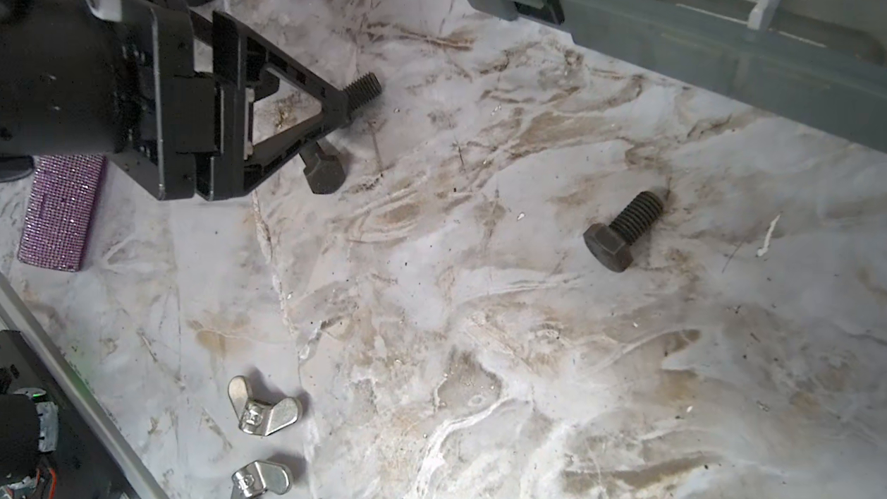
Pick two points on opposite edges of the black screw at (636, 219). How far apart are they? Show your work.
Actual size ≈ 3.7 cm
Edges: (597, 259), (659, 197)
Size in the image = √((659 − 597)² + (259 − 197)²) = 88 px
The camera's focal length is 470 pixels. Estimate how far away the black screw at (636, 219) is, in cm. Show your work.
Distance from the camera = focal length × actual size / size in the image = 470 × 3.7 / 88 = 19.8 cm
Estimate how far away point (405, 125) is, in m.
0.281
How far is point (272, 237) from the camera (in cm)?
31.1
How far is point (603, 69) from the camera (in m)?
0.239
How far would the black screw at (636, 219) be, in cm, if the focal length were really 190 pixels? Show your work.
Distance from the camera = focal length × actual size / size in the image = 190 × 3.7 / 88 = 8.0 cm
